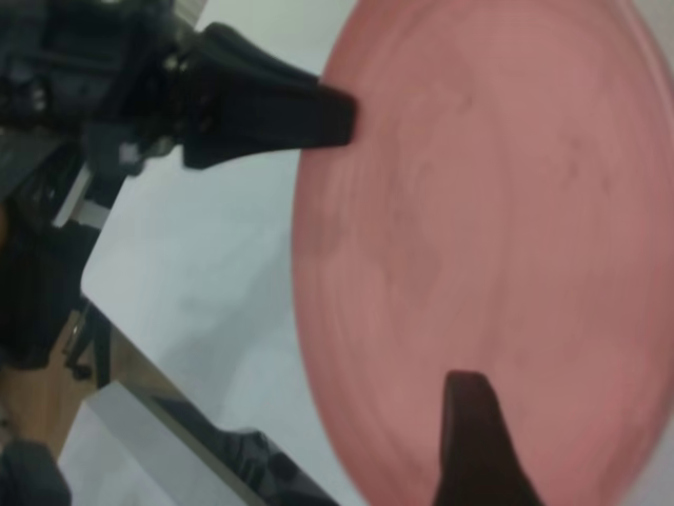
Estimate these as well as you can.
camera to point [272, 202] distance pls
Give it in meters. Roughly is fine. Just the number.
0.60
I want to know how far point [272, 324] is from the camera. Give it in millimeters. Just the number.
541
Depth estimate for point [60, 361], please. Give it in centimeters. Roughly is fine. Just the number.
302
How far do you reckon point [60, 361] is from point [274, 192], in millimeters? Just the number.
2763
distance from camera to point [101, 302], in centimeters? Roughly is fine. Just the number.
78
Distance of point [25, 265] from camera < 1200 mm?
no
